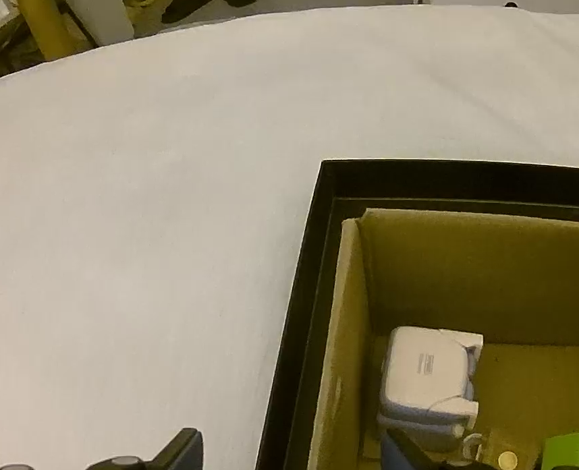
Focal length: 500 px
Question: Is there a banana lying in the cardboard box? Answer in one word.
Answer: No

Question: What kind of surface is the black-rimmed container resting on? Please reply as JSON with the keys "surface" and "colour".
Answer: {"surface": "a smooth, flat surface like a tabletop", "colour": "white"}

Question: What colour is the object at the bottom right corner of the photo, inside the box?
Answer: It is bright green.

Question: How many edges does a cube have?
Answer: Twelve edges

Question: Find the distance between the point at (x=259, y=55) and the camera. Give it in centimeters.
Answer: 53.3

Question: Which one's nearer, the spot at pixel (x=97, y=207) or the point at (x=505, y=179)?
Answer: point at (x=505, y=179)

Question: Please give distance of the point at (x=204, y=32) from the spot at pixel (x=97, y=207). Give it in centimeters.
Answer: 32.4

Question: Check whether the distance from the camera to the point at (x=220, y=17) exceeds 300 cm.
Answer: no

